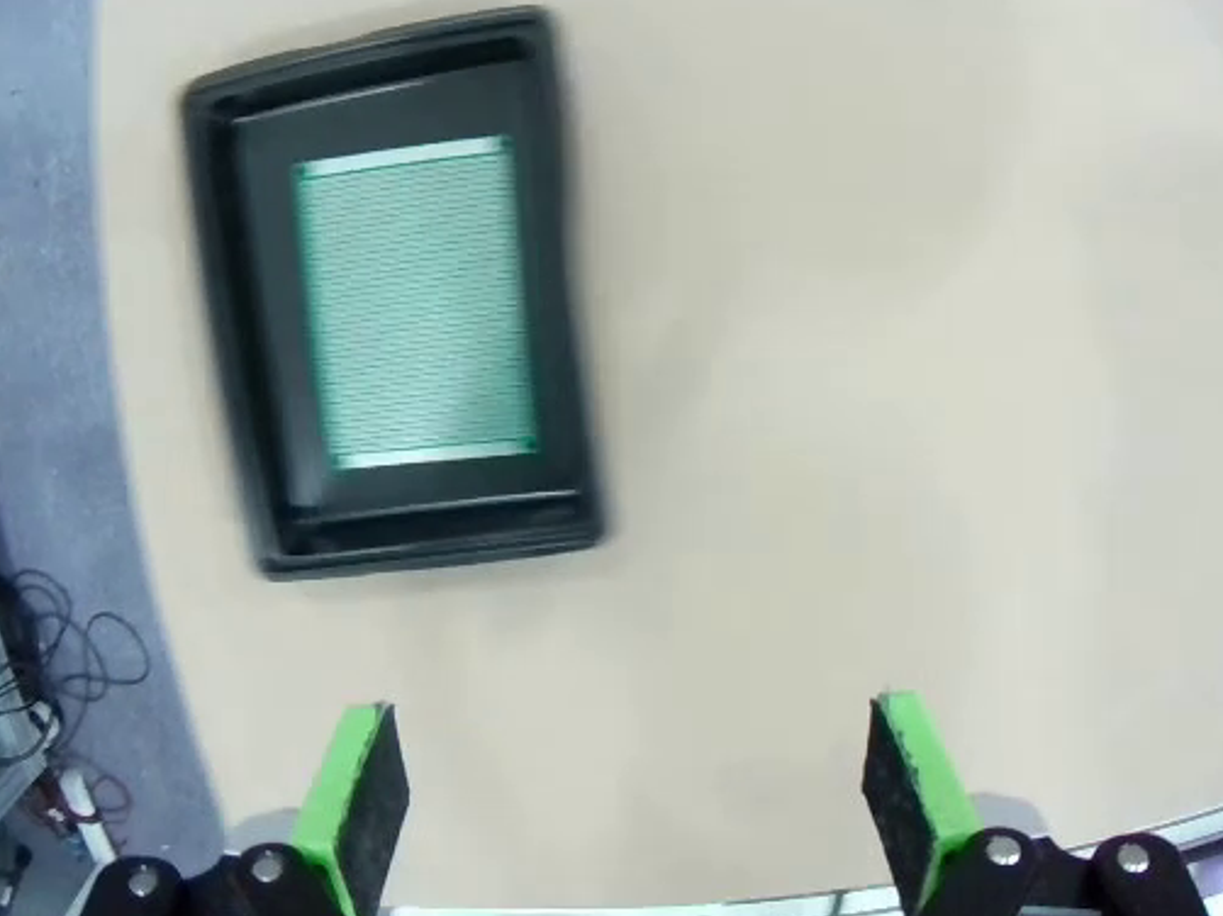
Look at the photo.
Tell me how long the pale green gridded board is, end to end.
~11.8 cm
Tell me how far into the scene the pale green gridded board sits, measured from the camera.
~30.9 cm
